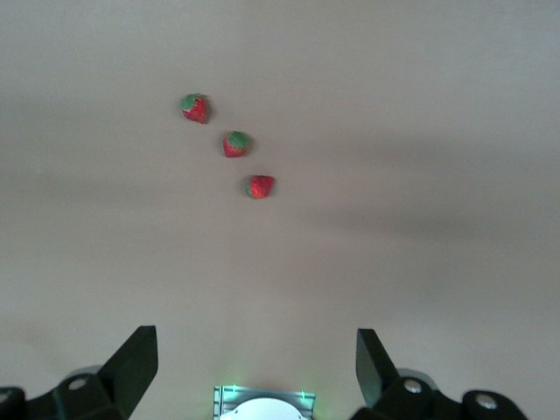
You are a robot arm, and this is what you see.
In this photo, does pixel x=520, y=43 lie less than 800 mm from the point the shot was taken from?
Yes

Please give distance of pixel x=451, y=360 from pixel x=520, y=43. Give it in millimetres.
519 mm

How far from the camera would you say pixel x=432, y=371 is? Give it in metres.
Estimated at 0.627 m.

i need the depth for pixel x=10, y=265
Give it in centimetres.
The depth is 53.5 cm.

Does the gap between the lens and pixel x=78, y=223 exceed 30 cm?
Yes

